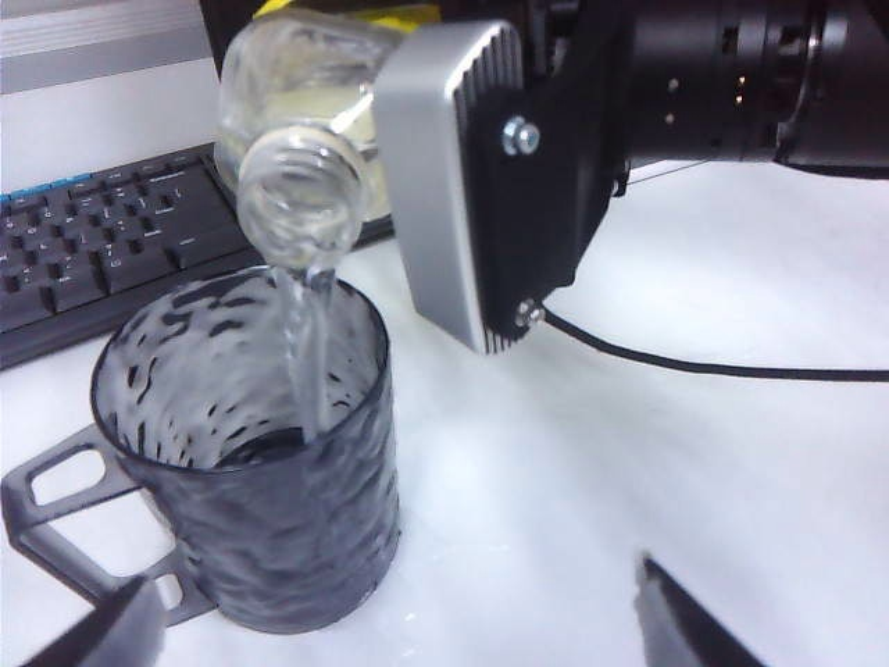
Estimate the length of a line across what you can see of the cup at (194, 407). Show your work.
Real span ~ 11.1 cm
Opposite edges: (187, 283), (206, 611)
Apparent span = sqrt((206 - 187)**2 + (611 - 283)**2) = 329 px
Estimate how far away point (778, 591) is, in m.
0.221
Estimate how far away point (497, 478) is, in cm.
25.3
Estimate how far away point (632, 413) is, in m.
0.277
